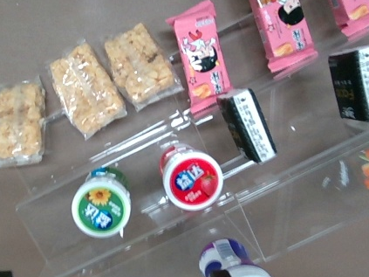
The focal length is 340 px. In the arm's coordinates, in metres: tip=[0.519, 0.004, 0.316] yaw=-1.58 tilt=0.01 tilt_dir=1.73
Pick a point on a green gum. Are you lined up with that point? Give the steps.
Green gum: at (102, 202)
Spot straight below the gripper: (128, 191)
Offset right in the image ≈ -0.024 m
Offset up in the image ≈ -0.008 m
Image right, in the arm's axes = (cos(yaw), sin(yaw)) = (cos(-1.58), sin(-1.58)) = (-0.009, -1.000)
Image up, in the arm's axes = (-sin(yaw), cos(yaw)) = (1.000, -0.009)
Move = offset right * image right + offset up * image up = -0.024 * (-0.009, -1.000) + (-0.008) * (1.000, -0.009) = (-0.008, 0.024) m
Target = tip + move = (0.519, 0.004) + (-0.008, 0.024) = (0.511, 0.028) m
Distance to move = sqrt((-0.008)^2 + 0.024^2) = 0.025 m
Lined up (within 0.02 m)? 0.025 >= 0.02, so no
